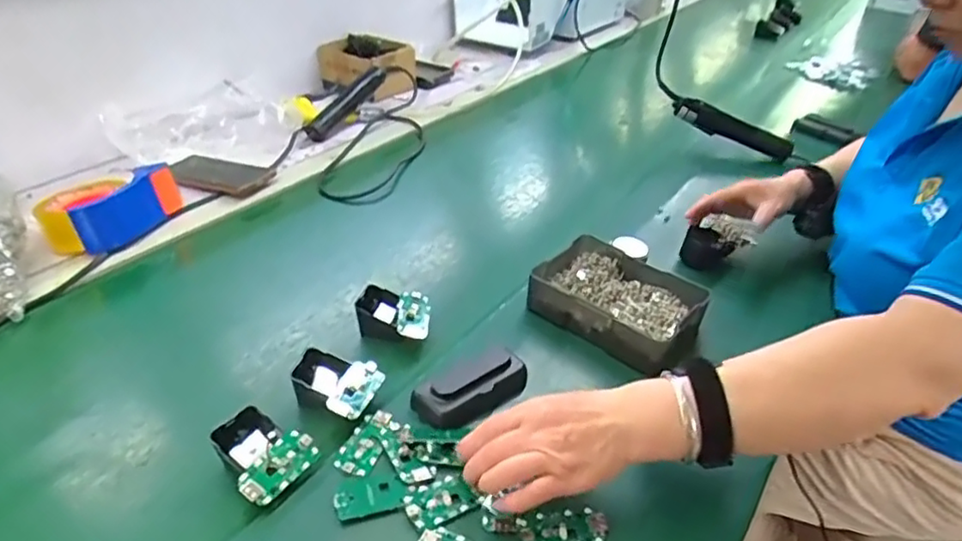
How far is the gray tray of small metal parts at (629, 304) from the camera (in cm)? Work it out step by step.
Opposite edges: (532, 269), (695, 342)
Physical span ≈ 18.7 cm
Span in the image = sqrt((695 - 532)^2 + (342 - 269)^2) = 179 px
Focal length ≈ 640 px
Depth = focal length * physical span / span in the image = 640 * 18.7 / 179 = 66.9 cm
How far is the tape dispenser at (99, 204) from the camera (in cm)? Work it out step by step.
Opposite edges: (43, 235), (179, 190)
Physical span ≈ 17.4 cm
Span in the image = sqrt((179 - 43)^2 + (235 - 190)^2) = 143 px
Depth = focal length * physical span / span in the image = 640 * 17.4 / 143 = 77.9 cm
